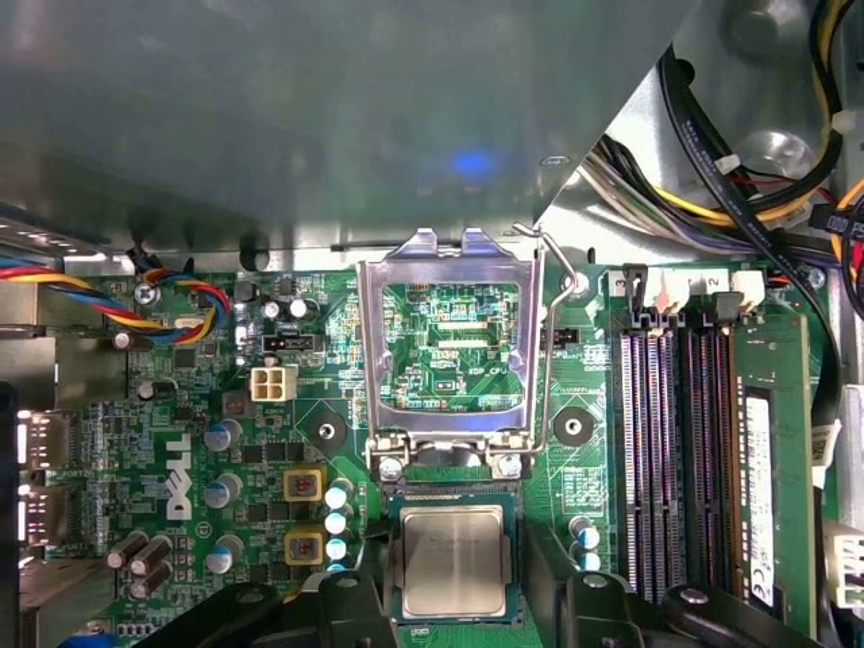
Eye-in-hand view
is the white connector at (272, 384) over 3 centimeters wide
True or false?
false
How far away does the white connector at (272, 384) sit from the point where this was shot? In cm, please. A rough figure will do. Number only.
15
